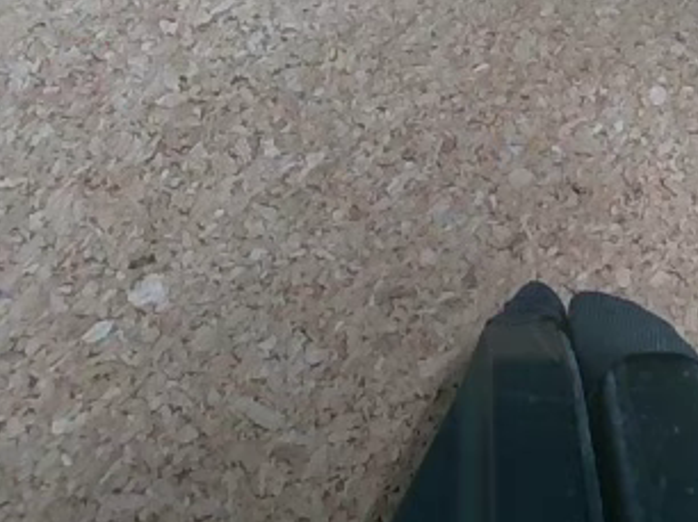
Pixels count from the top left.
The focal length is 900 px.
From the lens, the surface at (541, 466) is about 6.5 cm away.
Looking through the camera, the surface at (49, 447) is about 9.6 cm away.
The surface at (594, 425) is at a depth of 7.0 cm.
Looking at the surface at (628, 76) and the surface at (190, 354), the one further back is the surface at (628, 76).
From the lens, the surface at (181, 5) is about 12.9 cm away.
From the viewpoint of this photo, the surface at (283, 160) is 11.6 cm away.
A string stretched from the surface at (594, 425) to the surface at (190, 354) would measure 4.8 cm.
